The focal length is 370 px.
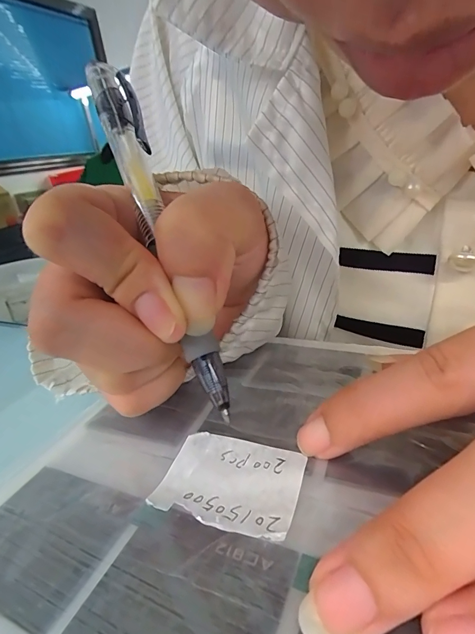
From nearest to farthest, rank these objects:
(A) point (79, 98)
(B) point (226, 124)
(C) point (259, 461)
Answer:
(C) point (259, 461)
(B) point (226, 124)
(A) point (79, 98)

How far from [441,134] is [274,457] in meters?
0.148

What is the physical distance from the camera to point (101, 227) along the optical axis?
0.097m

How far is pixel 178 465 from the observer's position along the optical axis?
0.115m

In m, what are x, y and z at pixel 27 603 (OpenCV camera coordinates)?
(-0.048, 0.065, 0.084)

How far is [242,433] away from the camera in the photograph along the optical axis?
0.124m

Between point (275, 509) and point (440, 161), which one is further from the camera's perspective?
point (440, 161)

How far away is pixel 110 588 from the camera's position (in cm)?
8.5

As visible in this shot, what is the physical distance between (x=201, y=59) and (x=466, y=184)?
14.9 cm

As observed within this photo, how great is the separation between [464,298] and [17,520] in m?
0.197

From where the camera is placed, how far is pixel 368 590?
0.219ft

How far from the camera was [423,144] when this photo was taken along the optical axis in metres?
0.160

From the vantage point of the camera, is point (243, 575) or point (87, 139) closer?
point (243, 575)

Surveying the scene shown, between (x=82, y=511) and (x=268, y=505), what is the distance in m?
0.053

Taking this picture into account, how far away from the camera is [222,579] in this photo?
3.27 inches

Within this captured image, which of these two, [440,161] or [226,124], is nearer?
[440,161]

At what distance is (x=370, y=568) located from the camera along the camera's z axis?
0.068 m

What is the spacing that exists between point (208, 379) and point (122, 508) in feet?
0.142

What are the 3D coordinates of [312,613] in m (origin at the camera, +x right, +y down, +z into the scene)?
(0.014, 0.057, 0.070)

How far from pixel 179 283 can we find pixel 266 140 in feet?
0.305

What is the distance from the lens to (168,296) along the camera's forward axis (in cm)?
10.4

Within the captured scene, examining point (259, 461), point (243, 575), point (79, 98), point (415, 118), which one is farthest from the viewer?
point (79, 98)

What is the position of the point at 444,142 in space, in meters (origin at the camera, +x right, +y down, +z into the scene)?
(0.087, -0.074, 0.155)
